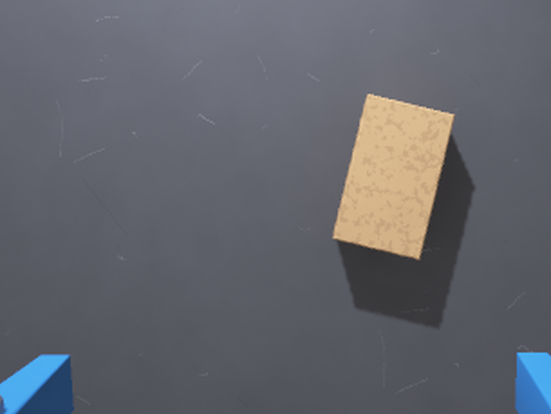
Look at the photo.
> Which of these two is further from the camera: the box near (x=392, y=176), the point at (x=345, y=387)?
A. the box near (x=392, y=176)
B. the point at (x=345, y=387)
B
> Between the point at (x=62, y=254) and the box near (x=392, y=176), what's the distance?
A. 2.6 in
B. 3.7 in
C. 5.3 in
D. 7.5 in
D
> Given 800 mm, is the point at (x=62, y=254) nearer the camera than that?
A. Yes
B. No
A
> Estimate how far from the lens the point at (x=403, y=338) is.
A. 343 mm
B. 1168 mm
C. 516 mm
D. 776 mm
A
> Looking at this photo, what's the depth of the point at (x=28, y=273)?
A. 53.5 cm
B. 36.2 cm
B
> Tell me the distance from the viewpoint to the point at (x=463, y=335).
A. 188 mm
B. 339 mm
B
